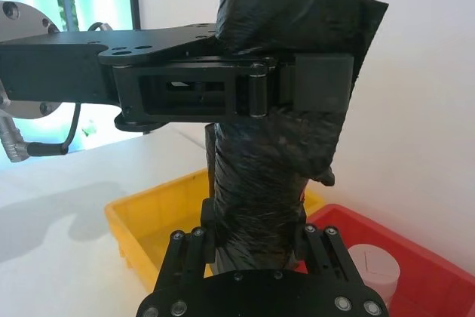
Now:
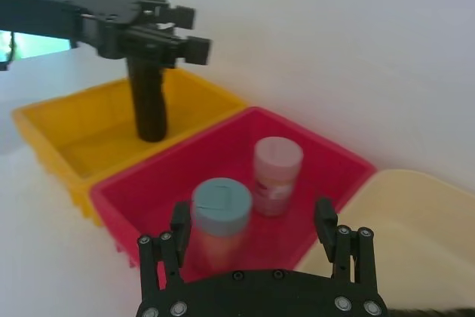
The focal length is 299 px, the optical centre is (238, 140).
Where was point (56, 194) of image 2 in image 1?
[136, 292]
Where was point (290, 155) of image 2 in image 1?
[386, 268]
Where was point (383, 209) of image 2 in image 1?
out of view
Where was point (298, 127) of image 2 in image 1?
[384, 229]
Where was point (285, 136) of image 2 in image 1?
[370, 238]
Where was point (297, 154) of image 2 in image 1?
[393, 268]
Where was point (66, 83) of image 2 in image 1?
[143, 168]
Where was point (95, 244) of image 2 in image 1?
out of view
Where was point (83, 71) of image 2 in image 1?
[157, 156]
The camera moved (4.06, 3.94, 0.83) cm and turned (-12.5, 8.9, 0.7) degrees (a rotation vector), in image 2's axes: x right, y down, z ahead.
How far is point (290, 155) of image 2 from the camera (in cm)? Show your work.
Match in image 1: (386, 268)
Lens distortion: small
Corrected for the turn = (386, 268) rotated by (12.5, -8.9, -0.7) degrees = (326, 190)
Shift in x = 326 - 290 = 36 px
Pixels from centre = 326 - 238 = 88 px
Depth = (focal length × move right - pixels from centre × move ahead) / shift = (299 × 4.06 - 88 × 0.83) / 36 = (1213.94 - 73.04) / 36 = 1140.9 / 36 = 31.7 cm
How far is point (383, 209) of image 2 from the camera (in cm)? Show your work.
Match in image 1: out of view, so can't triangulate
Depth by eye ≈ 33.8 cm
